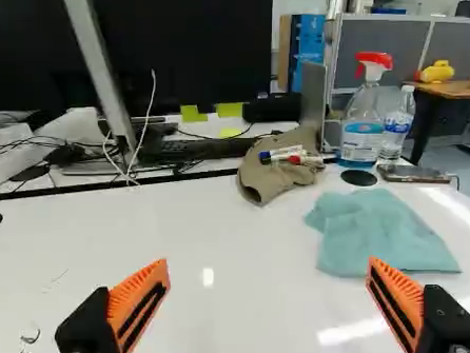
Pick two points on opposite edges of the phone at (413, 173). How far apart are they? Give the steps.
Physical span ≈ 16.7 cm
Endpoints: (380, 172), (447, 175)
Span in pixels = √((447 − 380)² + (175 − 172)²) = 67 px
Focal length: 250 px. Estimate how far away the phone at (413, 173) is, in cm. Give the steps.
Depth = focal length × physical span / span in pixels = 250 × 16.7 / 67 = 62.3 cm
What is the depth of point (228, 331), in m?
0.304
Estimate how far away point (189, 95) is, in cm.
68.9
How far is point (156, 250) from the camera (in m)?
0.424
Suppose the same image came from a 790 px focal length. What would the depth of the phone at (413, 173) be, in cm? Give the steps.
Depth = focal length × physical span / span in pixels = 790 × 16.7 / 67 = 196.9 cm
